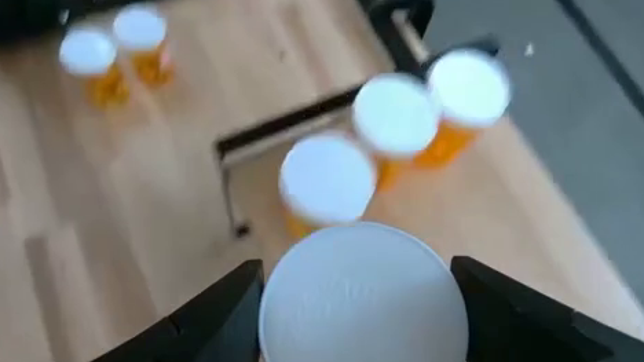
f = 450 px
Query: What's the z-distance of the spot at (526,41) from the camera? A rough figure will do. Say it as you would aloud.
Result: One thousand six hundred sixty-one millimetres.
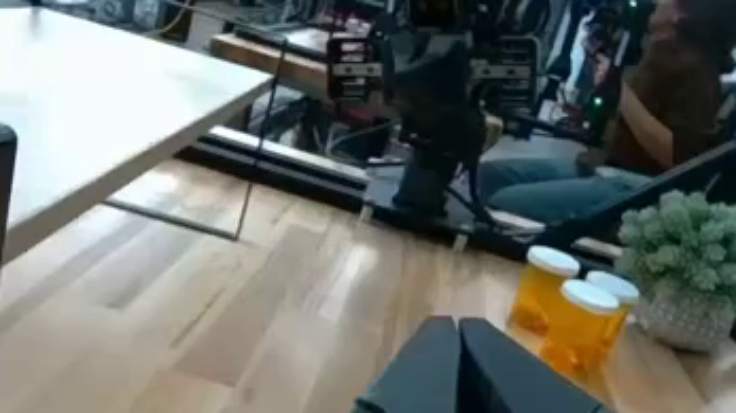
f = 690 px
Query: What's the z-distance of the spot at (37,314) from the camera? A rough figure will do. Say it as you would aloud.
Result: Four hundred thirty-eight millimetres.
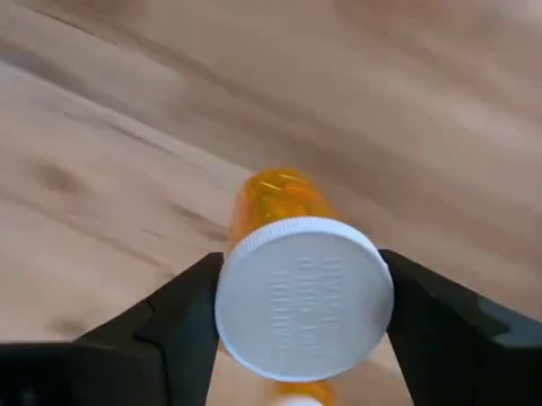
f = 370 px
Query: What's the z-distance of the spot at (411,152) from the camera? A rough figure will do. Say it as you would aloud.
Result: Two hundred fifty-two millimetres.
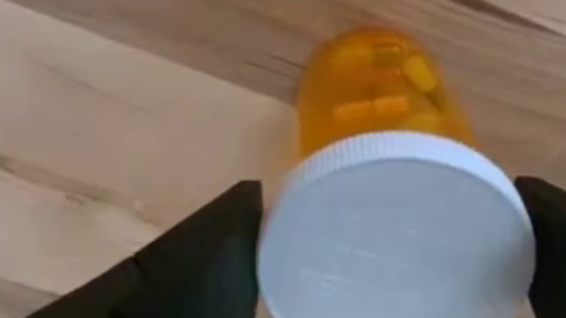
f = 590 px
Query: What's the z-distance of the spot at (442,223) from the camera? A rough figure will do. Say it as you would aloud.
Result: Eighty-eight millimetres.
